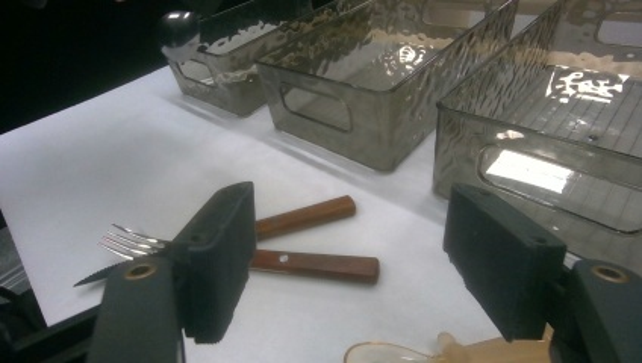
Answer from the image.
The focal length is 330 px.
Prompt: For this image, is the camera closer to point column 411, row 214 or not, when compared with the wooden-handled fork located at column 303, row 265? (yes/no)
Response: No.

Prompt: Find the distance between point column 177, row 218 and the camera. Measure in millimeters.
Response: 276 mm.

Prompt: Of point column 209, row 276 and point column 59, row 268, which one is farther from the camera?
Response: Point column 59, row 268.

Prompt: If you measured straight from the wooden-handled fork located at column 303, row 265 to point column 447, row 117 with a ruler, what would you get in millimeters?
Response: 130 mm.

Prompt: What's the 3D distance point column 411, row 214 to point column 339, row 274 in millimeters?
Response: 75 mm.

